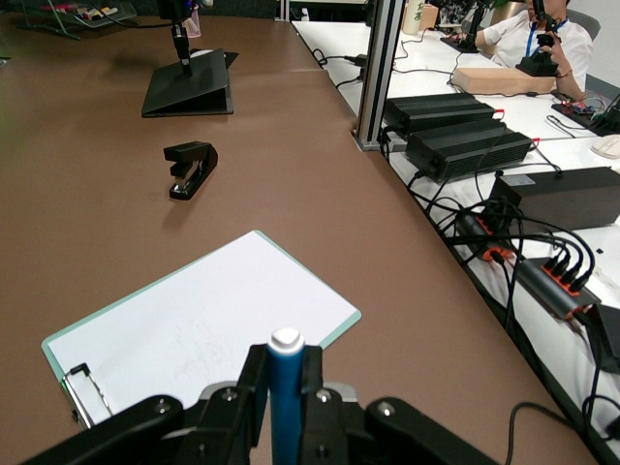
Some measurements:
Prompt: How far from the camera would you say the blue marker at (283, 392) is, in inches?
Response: 5.8 in

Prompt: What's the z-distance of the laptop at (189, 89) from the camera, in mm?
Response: 957 mm

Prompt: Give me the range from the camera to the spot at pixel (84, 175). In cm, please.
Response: 67.8 cm

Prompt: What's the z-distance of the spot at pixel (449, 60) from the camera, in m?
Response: 1.410 m

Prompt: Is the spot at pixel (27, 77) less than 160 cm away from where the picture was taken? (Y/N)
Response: Y

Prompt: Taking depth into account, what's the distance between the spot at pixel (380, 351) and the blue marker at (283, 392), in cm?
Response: 31.8 cm

